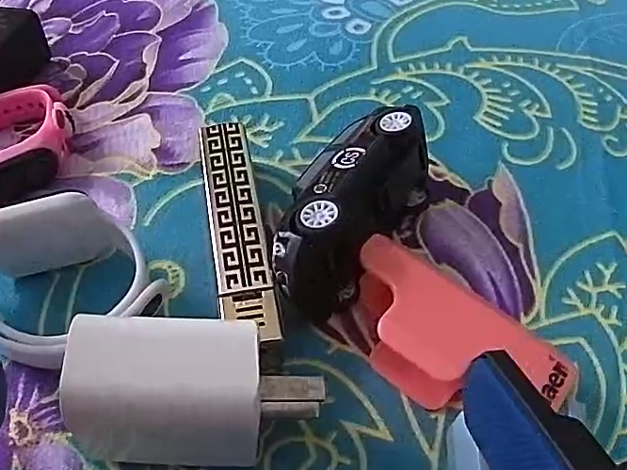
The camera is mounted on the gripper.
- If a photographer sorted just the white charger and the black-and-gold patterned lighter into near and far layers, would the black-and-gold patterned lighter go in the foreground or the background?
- The background
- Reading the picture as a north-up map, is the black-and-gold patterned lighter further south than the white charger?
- No
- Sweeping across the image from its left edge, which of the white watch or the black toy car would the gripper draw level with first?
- The white watch
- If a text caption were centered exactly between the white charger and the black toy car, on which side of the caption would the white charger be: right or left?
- Left
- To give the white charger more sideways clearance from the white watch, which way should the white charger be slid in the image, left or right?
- Right
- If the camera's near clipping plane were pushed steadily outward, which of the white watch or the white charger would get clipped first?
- The white charger
